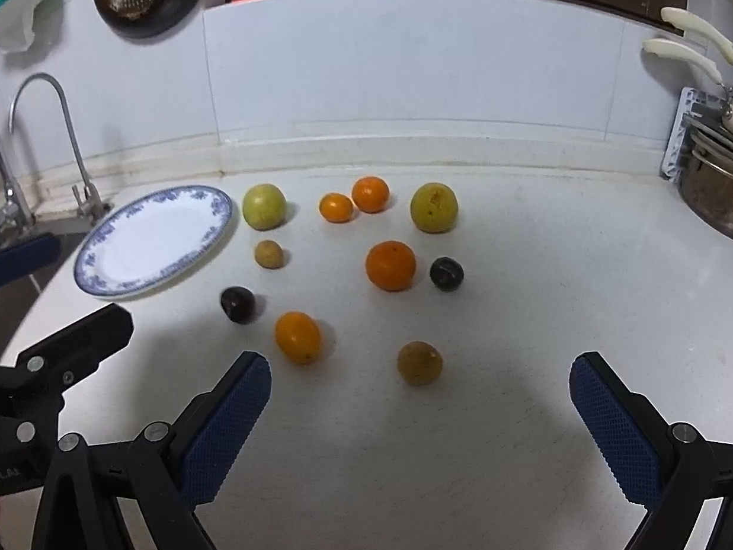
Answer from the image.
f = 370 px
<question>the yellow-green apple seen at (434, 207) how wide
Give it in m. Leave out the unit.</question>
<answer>0.047</answer>
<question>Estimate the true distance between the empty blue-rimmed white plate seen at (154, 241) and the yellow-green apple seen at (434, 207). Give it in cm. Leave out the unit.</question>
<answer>31.7</answer>
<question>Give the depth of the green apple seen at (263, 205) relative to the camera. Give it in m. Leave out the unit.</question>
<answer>0.347</answer>
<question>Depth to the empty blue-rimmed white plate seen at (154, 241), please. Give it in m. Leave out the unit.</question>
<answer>0.338</answer>
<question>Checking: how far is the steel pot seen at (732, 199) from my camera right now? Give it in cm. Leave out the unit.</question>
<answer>36.4</answer>
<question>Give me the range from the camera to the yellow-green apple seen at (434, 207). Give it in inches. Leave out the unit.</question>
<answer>13.5</answer>
